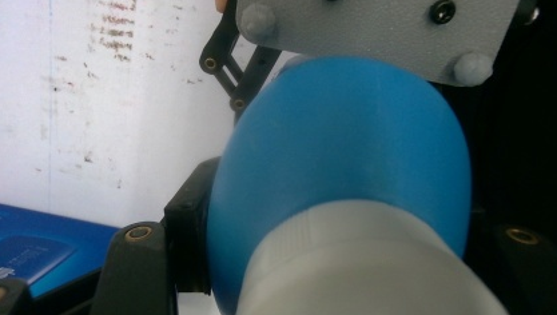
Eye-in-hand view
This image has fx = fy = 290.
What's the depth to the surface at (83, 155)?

approximately 31.2 centimeters

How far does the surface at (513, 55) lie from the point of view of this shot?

approximately 25.3 centimeters

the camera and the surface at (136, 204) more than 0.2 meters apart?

yes

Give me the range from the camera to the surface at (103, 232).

approximately 32.0 centimeters

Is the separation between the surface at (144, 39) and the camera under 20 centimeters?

no

